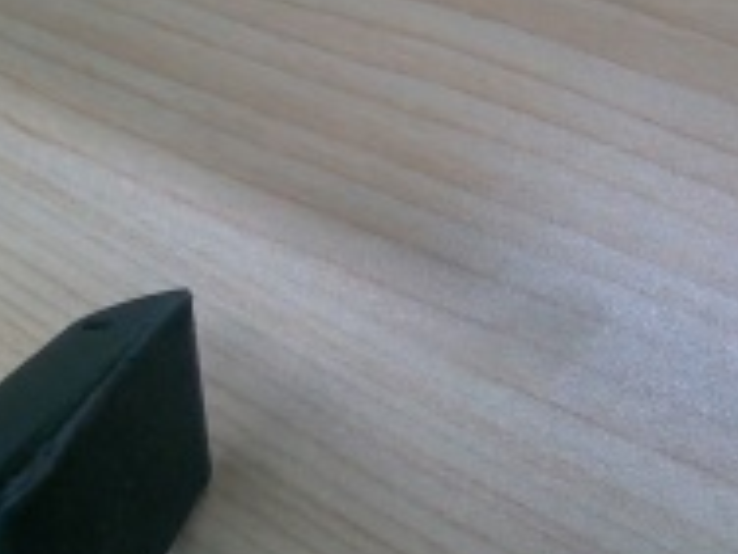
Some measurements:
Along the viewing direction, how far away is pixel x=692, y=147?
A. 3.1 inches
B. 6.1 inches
B.
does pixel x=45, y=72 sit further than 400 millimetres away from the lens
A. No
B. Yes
A.
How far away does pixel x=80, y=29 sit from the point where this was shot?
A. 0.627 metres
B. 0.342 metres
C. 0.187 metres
C.
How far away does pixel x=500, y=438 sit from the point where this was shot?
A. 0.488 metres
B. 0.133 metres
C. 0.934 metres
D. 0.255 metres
B.
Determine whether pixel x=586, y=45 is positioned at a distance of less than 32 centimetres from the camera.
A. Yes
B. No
A.
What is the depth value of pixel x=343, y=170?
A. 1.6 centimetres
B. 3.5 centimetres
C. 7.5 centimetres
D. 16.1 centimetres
D.
